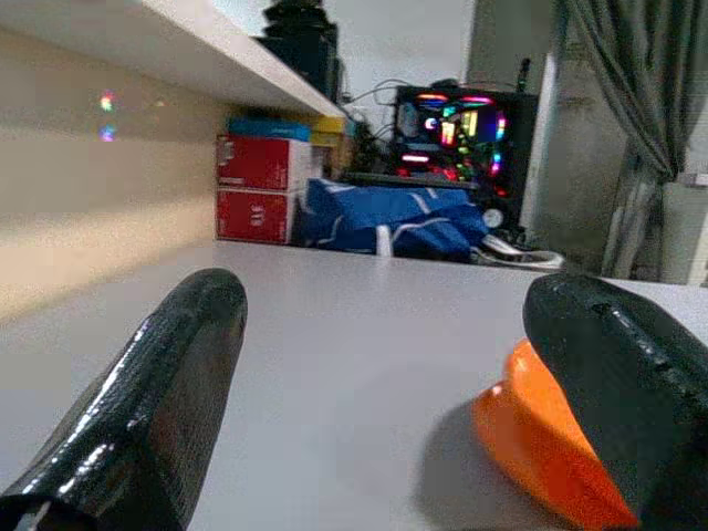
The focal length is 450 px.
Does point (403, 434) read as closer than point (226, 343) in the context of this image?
No

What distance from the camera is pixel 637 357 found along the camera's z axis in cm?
6.8

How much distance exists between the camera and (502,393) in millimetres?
272

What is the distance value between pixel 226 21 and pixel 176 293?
46.9 cm

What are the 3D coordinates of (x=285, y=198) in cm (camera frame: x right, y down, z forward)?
(-13.4, -12.6, 88.9)

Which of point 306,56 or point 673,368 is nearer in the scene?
point 673,368

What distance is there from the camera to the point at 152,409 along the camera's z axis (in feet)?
0.192

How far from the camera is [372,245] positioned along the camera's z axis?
848 mm

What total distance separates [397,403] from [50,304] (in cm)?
38.2

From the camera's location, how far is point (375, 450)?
266 millimetres

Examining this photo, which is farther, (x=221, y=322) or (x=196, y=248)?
(x=196, y=248)

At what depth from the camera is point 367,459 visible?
258 mm

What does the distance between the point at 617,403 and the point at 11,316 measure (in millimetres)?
531

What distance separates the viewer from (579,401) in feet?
0.282

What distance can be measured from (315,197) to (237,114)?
0.258 m

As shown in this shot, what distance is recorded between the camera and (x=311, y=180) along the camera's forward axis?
91.4 centimetres

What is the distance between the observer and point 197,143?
81.2cm

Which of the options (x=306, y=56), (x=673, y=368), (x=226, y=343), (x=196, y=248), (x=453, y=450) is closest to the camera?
(x=673, y=368)

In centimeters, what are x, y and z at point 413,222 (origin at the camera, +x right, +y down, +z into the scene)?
(11.5, -7.5, 85.8)

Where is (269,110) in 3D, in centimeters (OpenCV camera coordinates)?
(-18.4, -33.3, 97.5)

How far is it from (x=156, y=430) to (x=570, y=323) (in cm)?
7.4

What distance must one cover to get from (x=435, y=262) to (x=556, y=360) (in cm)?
72.0

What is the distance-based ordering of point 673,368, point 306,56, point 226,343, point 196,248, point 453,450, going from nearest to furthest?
point 673,368 < point 226,343 < point 453,450 < point 196,248 < point 306,56
